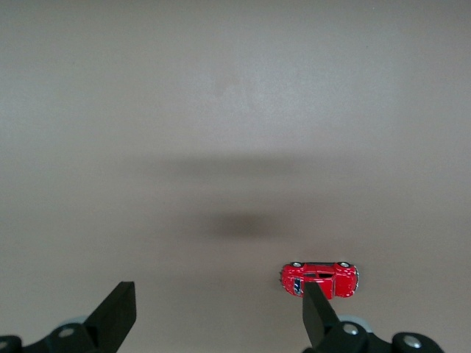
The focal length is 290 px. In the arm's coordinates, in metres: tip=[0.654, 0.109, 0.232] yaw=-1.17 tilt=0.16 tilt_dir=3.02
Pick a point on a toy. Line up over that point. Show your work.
Toy: at (344, 275)
Where the gripper would land: (243, 187)
Offset right in the image ≈ 0.131 m
Offset up in the image ≈ -0.109 m
Image right, in the arm's axes = (cos(yaw), sin(yaw)) = (cos(-1.17), sin(-1.17)) = (0.390, -0.921)
Image up, in the arm's axes = (-sin(yaw), cos(yaw)) = (0.921, 0.390)
Move = offset right × image right + offset up × image up = 0.131 × (0.390, -0.921) + (-0.109) × (0.921, 0.390) = (-0.049, -0.163) m
New position = tip + move = (0.654, 0.109) + (-0.049, -0.163) = (0.605, -0.054) m
Length of the move = √((-0.049)² + (-0.163)²) = 0.170 m
Already lined up (within 0.02 m)? 0.170 ≥ 0.02, so no
